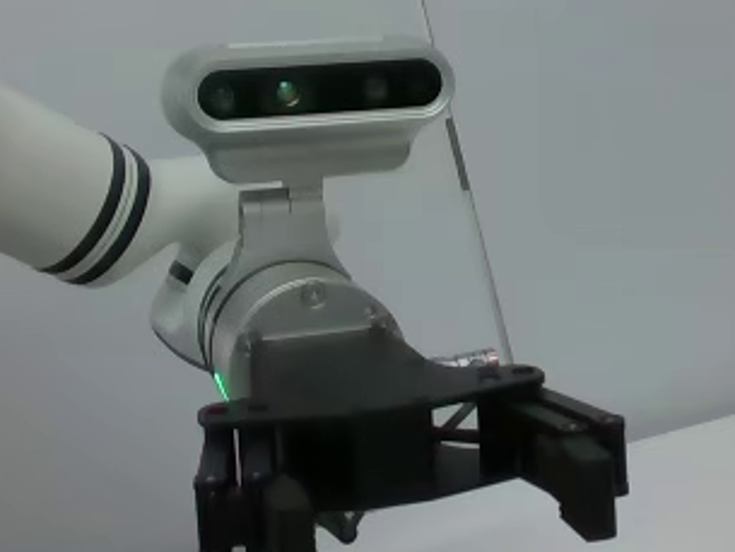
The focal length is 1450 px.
How far is the point at <707, 249> from me, looking through this camera? Round it.

Looking through the camera, the point at <707, 249> is about 0.86m away.

How far is the point at <608, 256> from me, looking through this camera? Round it.

Looking through the camera, the point at <608, 256> is about 0.86m away.

How far is the point at <15, 483> from me, looking through this camera? Round it.

Looking through the camera, the point at <15, 483> is about 0.87m away.

How far is the point at <649, 263> from me, looking through this camera? Round it.

Looking through the camera, the point at <649, 263> is about 0.86m away.

How far is the point at <490, 348> from me, looking through this camera? Round it.

Looking through the camera, the point at <490, 348> is about 0.86m away.

How far is the point at <114, 427> from me, looking through this camera? Round it.

Looking through the camera, the point at <114, 427> is about 0.87m away.

